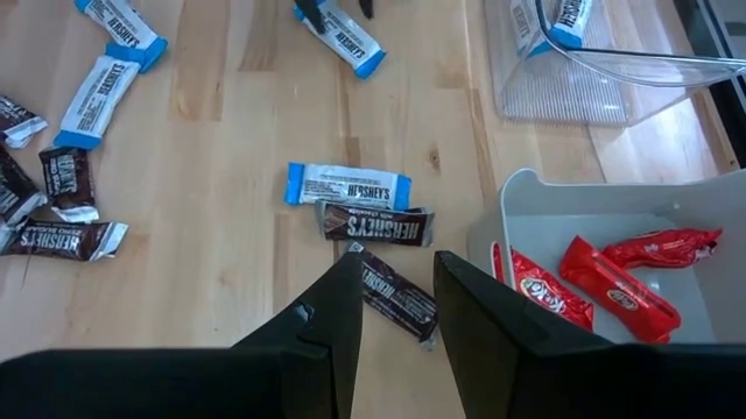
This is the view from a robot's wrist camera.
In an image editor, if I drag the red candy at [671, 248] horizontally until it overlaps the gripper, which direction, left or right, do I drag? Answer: left
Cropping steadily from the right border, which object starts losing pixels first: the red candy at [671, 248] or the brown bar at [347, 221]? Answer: the red candy
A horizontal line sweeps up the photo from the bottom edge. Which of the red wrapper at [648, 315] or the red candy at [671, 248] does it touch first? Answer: the red wrapper
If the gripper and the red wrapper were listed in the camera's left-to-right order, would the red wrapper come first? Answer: no
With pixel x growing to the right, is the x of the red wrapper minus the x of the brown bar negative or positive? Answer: positive
